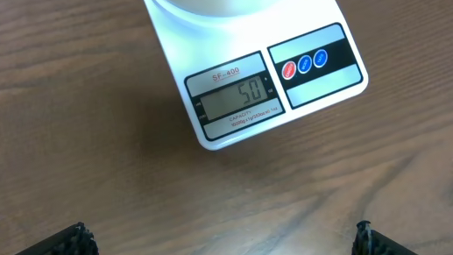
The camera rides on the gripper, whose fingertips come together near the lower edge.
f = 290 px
<question>Under 15 centimetres from my fingertips to the scale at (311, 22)? Yes or no?</question>
<answer>No</answer>
